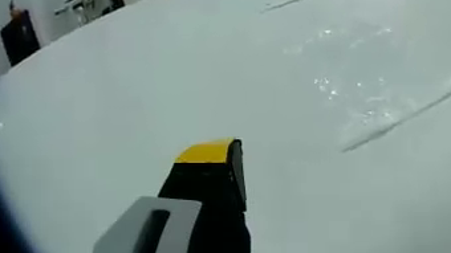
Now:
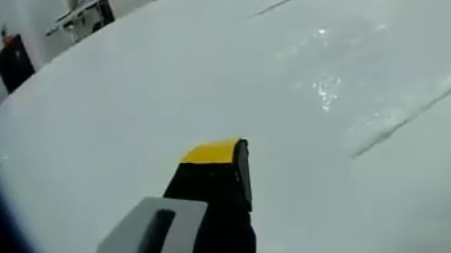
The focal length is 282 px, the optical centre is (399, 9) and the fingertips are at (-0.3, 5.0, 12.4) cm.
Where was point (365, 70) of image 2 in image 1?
[368, 71]
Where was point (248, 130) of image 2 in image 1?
[249, 122]
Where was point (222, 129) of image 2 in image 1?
[222, 123]
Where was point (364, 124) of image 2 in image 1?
[361, 121]
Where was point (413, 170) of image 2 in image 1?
[404, 168]
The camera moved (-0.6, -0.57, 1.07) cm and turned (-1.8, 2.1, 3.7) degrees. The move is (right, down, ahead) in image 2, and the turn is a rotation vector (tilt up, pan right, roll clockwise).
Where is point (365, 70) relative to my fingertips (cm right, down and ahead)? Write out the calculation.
Match in image 1: (368, 71)
Lens distortion: small
With the camera's turn undone = (368, 71) rotated by (1.8, -2.1, -3.7) degrees = (362, 64)
Parallax in y = 64 - 70 = -6 px, too small to triangulate
Depth: about 35.0 cm
Right of the camera: about -4.3 cm
Down from the camera: about 7.9 cm
From the fingertips = (right, down, depth) - fingertips = (-4.3, 7.9, 35.0) - (-0.3, 5.0, 12.4) = (-4.0, 2.9, 22.6) cm
Would the fingertips close on that exact spot? no
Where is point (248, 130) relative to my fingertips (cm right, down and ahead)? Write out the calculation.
Match in image 1: (249, 122)
Lens distortion: too large to triangulate
Depth: about 26.0 cm
Right of the camera: about -16.8 cm
Down from the camera: about 13.6 cm
From the fingertips = (right, down, depth) - fingertips = (-16.8, 13.6, 26.0) - (-0.3, 5.0, 12.4) = (-16.5, 8.6, 13.6) cm
Would the fingertips close on that exact spot? no
